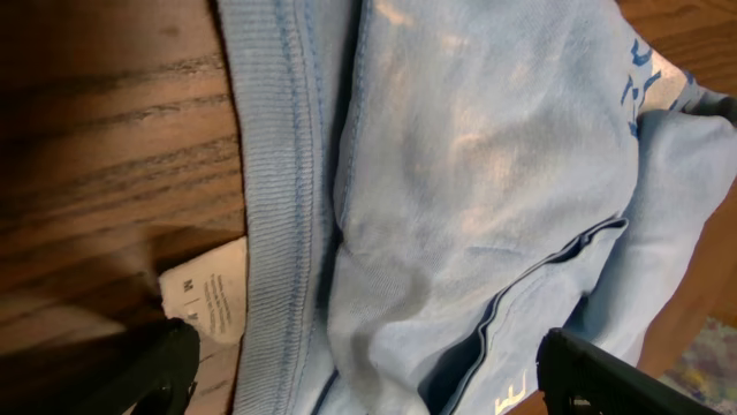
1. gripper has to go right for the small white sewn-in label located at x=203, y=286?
No.
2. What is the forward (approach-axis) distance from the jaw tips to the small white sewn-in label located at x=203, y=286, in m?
Approximately 0.006m.
